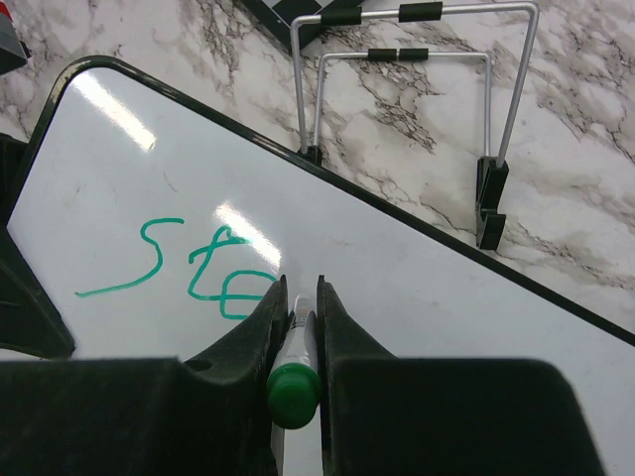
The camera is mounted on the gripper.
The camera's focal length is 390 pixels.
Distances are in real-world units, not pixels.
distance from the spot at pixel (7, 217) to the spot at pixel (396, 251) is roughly 20.2cm
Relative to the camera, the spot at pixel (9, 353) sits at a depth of 21.6cm.
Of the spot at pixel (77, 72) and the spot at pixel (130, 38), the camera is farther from the spot at pixel (130, 38).
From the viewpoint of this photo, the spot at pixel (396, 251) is 19.7cm away.
